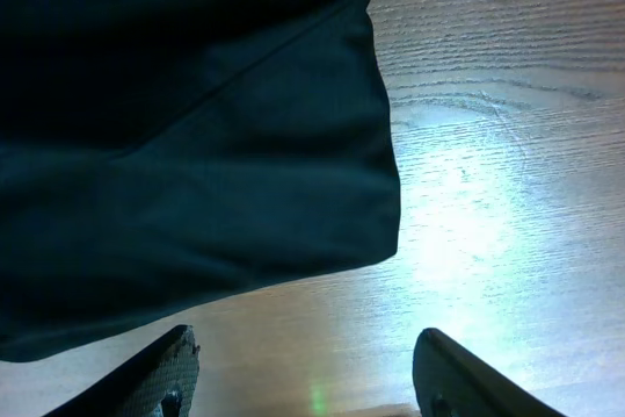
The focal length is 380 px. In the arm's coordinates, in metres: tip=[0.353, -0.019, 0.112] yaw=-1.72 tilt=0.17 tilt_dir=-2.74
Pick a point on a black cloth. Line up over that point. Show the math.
Black cloth: at (167, 178)
Going straight down, the gripper lands at: (285, 149)
Offset right in the image ≈ -0.063 m
Offset up in the image ≈ -0.014 m
Image right, in the arm's axes = (cos(yaw), sin(yaw)) = (cos(-1.72), sin(-1.72)) = (-0.149, -0.989)
Image up, in the arm's axes = (-sin(yaw), cos(yaw)) = (0.989, -0.149)
Move = offset right · image right + offset up · image up = -0.063 · (-0.149, -0.989) + (-0.014) · (0.989, -0.149) = (-0.004, 0.064) m
Goal = tip + move = (0.353, -0.019) + (-0.004, 0.064) = (0.349, 0.045) m
Length of the move = √((-0.004)² + 0.064²) = 0.064 m
Lined up before the move (within 0.02 m)? 0.064 ≥ 0.02, so no
